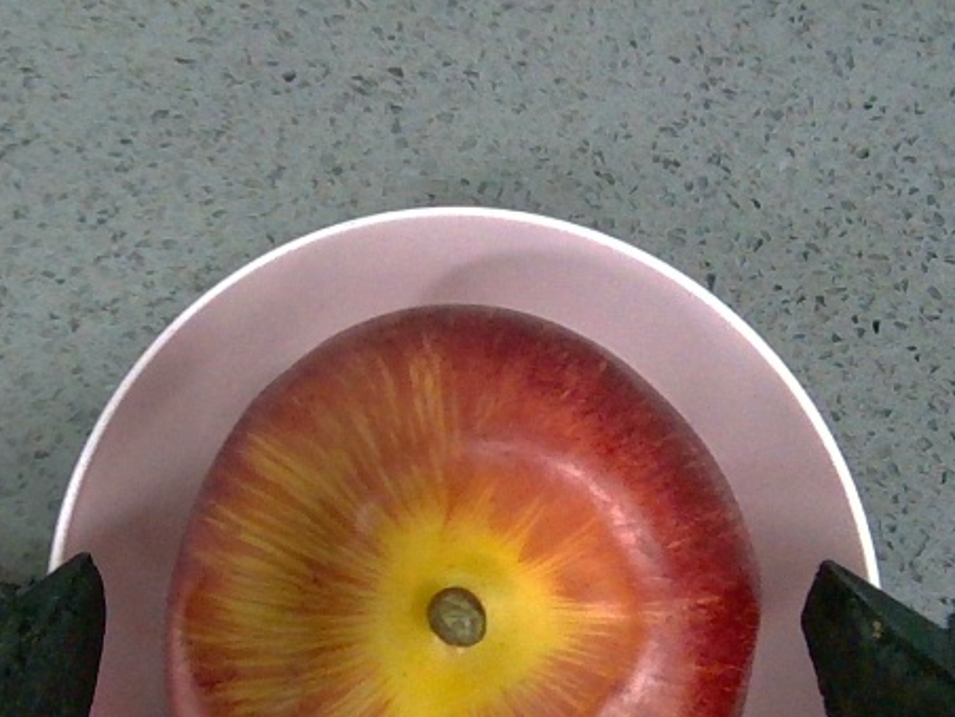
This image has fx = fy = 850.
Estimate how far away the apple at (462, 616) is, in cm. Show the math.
Physical size ≈ 6.5 cm
Edge pixels: (187, 532), (740, 702)
Size in the image = √((740 - 187)² + (702 - 532)²) = 579 px
Depth = focal length · physical size / size in the image = 850 · 6.5 / 579 = 9.5 cm
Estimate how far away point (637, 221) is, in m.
0.182
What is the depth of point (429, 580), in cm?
9.3
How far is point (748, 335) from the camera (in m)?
0.123
